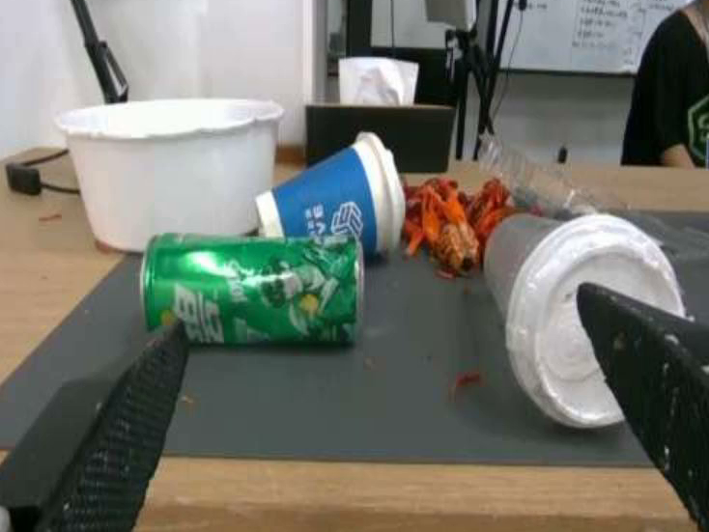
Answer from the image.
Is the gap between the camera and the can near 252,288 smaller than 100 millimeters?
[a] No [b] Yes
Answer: a
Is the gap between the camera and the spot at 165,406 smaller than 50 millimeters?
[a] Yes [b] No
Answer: b
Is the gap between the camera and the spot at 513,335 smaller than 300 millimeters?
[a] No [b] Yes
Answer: b
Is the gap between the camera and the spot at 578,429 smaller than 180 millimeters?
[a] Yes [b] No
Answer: b
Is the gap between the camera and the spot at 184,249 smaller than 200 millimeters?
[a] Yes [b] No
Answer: b
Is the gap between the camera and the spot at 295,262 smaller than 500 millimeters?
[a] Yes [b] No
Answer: a
